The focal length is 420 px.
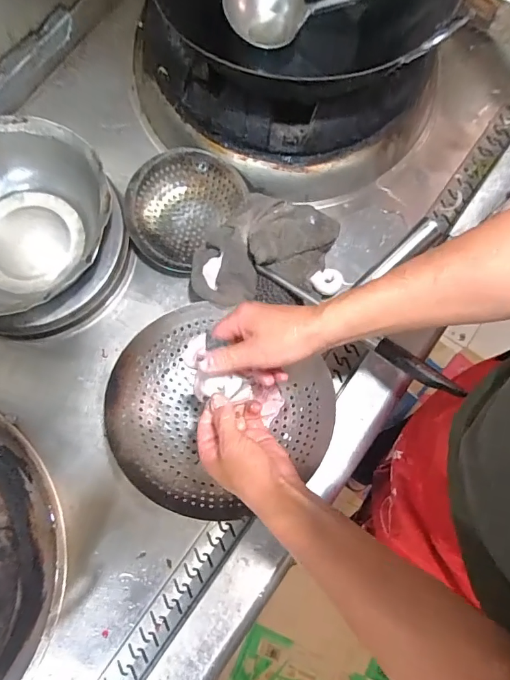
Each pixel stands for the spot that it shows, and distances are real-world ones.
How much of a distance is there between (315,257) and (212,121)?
0.26 meters

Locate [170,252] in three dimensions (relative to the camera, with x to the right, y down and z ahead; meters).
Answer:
(-0.135, -0.133, 0.699)

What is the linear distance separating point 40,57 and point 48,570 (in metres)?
0.80

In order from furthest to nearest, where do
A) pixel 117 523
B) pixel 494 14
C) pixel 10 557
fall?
pixel 494 14 > pixel 117 523 > pixel 10 557

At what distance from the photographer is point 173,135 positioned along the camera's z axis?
0.74 m

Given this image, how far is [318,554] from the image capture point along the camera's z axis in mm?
359

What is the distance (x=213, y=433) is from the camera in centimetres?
46.7

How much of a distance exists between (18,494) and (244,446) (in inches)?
13.78

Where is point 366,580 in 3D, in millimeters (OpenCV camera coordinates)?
(95, 205, 337)

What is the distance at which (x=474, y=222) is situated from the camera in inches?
26.95

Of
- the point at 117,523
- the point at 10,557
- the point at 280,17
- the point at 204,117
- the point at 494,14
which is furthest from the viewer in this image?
the point at 494,14

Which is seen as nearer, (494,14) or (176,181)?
(176,181)

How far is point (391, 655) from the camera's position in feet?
0.97

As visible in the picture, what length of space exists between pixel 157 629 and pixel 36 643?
16.6 cm

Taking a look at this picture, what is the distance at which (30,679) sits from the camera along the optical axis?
0.51 metres

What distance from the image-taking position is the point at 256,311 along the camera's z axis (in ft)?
1.46

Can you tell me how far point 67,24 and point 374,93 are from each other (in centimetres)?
51.8

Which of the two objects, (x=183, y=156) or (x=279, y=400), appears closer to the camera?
(x=279, y=400)

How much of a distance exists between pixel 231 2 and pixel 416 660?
0.90m

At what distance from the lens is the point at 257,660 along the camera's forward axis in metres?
1.13

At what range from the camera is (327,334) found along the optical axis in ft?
1.40

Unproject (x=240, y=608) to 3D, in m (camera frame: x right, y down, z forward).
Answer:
(-0.019, 0.352, 0.509)
